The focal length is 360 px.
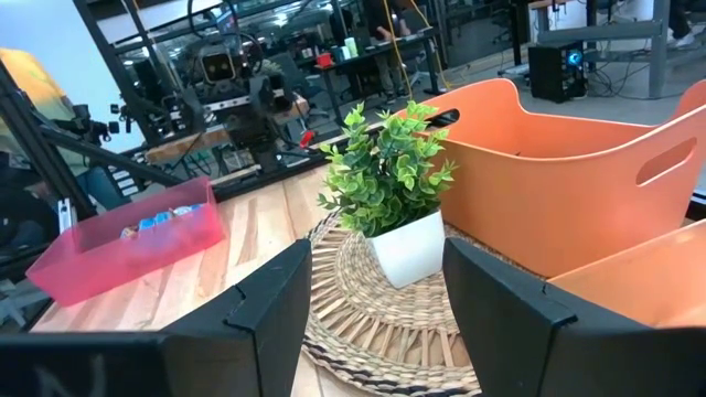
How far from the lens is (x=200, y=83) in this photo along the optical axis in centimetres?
54.9

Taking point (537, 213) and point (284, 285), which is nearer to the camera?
point (284, 285)

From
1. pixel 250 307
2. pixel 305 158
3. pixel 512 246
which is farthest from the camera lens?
pixel 305 158

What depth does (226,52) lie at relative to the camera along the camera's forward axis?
20.97 inches

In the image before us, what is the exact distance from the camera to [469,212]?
34.3 cm

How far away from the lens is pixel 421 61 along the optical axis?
493.7cm

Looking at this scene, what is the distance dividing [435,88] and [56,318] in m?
4.905

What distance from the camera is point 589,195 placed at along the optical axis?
236 millimetres

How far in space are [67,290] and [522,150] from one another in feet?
2.131

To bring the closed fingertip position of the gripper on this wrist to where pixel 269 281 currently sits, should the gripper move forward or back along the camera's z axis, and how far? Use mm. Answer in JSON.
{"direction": "back", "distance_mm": 34}

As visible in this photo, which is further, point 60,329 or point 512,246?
point 60,329

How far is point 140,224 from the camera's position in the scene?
2.086 feet

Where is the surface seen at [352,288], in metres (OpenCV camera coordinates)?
(0.001, 0.092, 0.363)

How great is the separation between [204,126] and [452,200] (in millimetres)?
370

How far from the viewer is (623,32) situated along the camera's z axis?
2.669m

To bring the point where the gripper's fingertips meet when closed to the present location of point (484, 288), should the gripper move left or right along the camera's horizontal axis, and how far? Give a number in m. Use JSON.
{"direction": "right", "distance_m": 0.020}

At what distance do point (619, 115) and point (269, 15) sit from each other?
336.4 cm

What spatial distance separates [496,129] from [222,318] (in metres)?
0.490

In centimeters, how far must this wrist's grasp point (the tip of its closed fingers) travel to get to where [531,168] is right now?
17.6

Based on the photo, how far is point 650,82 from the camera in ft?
8.725

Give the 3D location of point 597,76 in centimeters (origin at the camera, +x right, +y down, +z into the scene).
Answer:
(219.8, -107.5, 317.8)

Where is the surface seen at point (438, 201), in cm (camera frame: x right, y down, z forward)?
(7.6, 0.4, 31.2)

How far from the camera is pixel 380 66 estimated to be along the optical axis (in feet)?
13.590

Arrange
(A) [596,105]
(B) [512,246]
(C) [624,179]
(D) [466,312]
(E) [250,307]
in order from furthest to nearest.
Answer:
(A) [596,105] > (B) [512,246] > (C) [624,179] > (D) [466,312] > (E) [250,307]

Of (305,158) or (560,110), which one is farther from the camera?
(560,110)

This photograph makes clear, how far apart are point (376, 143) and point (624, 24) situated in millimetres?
3326

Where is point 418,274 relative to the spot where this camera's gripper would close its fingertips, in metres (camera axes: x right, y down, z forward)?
(0.053, 0.054, 0.230)
